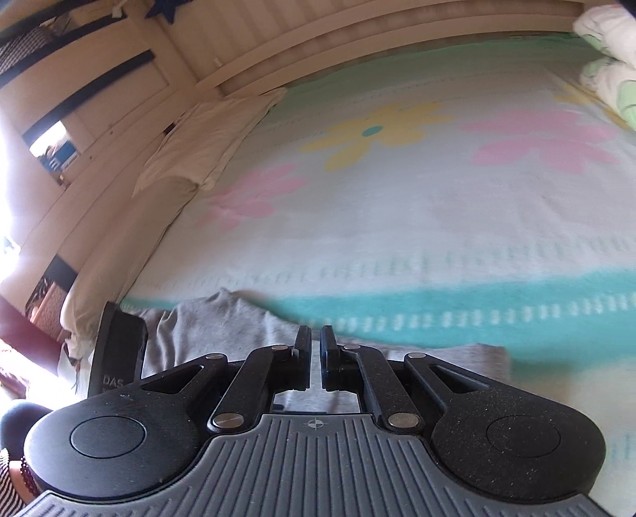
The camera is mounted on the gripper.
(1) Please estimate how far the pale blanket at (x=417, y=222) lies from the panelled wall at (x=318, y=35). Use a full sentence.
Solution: As the crow flies, the pale blanket at (x=417, y=222) to the panelled wall at (x=318, y=35) is 1036 mm.
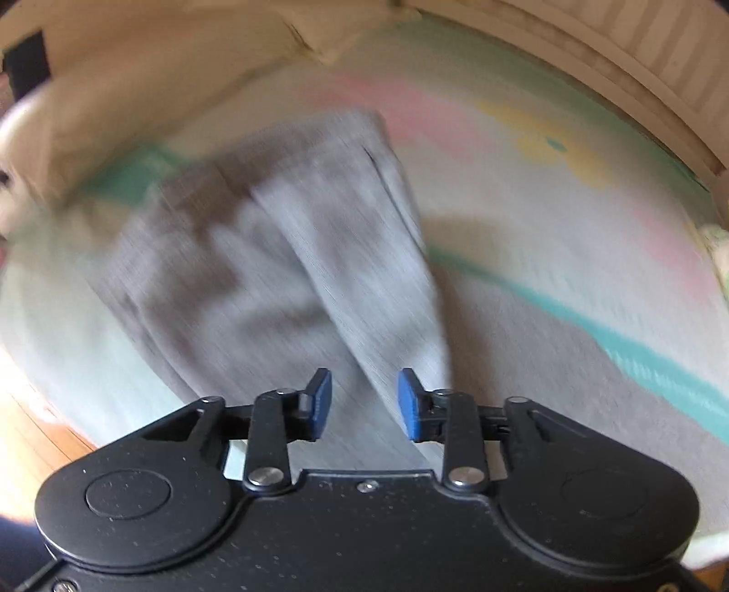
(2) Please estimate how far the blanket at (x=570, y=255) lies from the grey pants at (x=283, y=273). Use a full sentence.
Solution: As the crow flies, the blanket at (x=570, y=255) to the grey pants at (x=283, y=273) is 348 mm.
